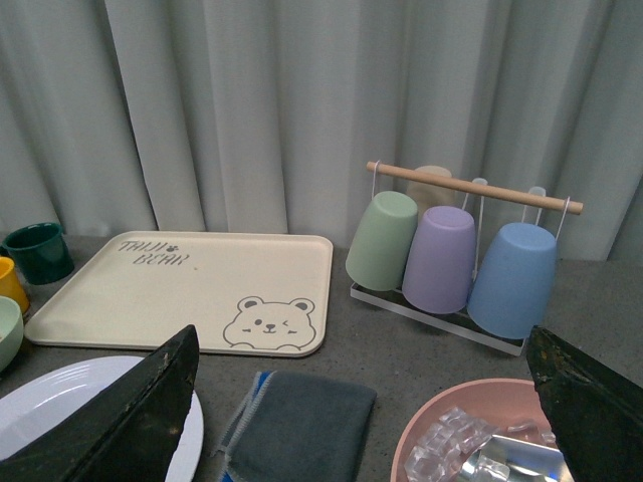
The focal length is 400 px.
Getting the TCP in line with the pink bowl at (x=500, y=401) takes 13.5 cm right and 19.7 cm down.
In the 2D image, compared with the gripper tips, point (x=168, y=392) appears lower.
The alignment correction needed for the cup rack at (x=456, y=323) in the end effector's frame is 15.7 cm right and 25.9 cm down.
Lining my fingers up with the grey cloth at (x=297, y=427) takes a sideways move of 3.1 cm left.
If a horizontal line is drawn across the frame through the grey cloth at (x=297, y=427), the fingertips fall above it.
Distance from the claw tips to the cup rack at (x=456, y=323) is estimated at 42.8 cm.
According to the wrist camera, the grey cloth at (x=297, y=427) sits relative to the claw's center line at 25.9 cm down.
